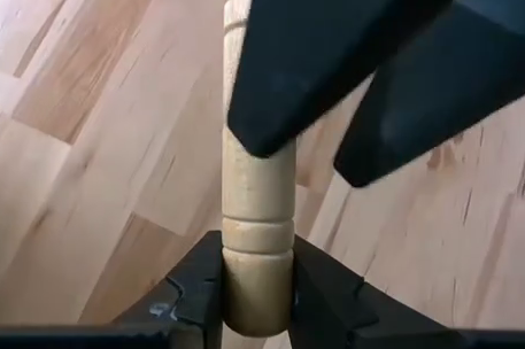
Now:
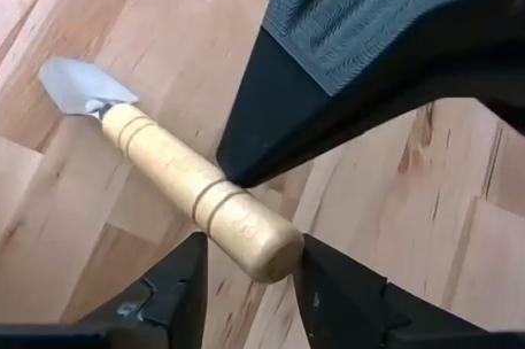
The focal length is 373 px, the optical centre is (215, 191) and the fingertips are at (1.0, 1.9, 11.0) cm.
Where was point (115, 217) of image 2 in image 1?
[141, 207]
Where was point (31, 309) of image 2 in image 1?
[59, 295]
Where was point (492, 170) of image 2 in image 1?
out of view
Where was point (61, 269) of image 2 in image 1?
[87, 257]
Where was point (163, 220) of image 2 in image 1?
[188, 211]
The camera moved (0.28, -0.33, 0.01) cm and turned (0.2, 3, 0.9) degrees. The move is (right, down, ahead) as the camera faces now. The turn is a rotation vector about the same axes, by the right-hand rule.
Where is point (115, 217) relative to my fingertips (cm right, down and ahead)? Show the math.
Match in image 1: (141, 207)
Lens distortion: small
Corrected for the turn = (141, 207) rotated by (-0.2, -3, -0.9) degrees = (121, 210)
Disparity in y = 210 - 217 = -7 px, too small to triangulate
Depth: about 18.7 cm
Right of the camera = (x - centre x) * depth / focal length = (115 - 215) * 18.7 / 373 = -5.0 cm
Down from the camera = (y - centre y) * depth / focal length = (217 - 191) * 18.7 / 373 = 1.3 cm
Offset = (right, down, depth) - fingertips = (-5.0, 1.3, 18.7) - (1.0, 1.9, 11.0) = (-6.0, -0.6, 7.7) cm
Between the fingers? no
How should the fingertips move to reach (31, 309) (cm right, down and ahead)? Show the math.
Match in image 1: (59, 295)
Lens distortion: small
Corrected for the turn = (59, 295) rotated by (-0.2, -3, -0.9) degrees = (37, 302)
Disparity in y = 302 - 309 = -7 px, too small to triangulate
Depth: about 17.7 cm
Right of the camera = (x - centre x) * depth / focal length = (31 - 215) * 17.7 / 373 = -8.7 cm
Down from the camera = (y - centre y) * depth / focal length = (309 - 191) * 17.7 / 373 = 5.6 cm
Offset = (right, down, depth) - fingertips = (-8.7, 5.6, 17.7) - (1.0, 1.9, 11.0) = (-9.7, 3.7, 6.7) cm
Between the fingers? no
